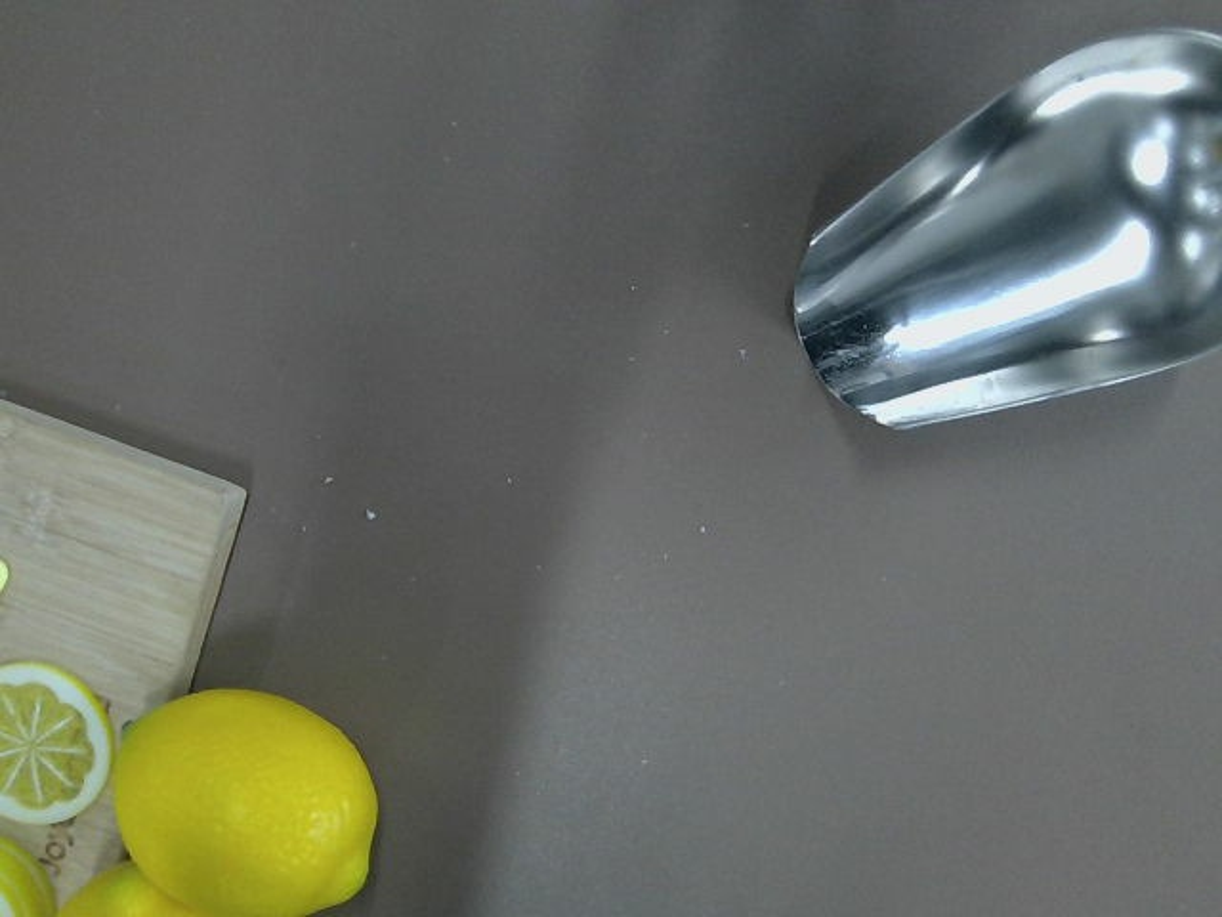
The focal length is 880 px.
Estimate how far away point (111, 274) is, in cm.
31.6
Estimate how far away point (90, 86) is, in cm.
31.1
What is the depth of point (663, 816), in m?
0.319
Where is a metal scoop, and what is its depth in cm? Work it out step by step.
Location: (1037, 258)
Edges: (990, 104), (1056, 393)
Size in pixels = √((1056 − 990)² + (393 − 104)²) = 296 px
Real size ≈ 9.1 cm
Distance from the camera = focal length × real size / size in pixels = 880 × 9.1 / 296 = 27.1 cm
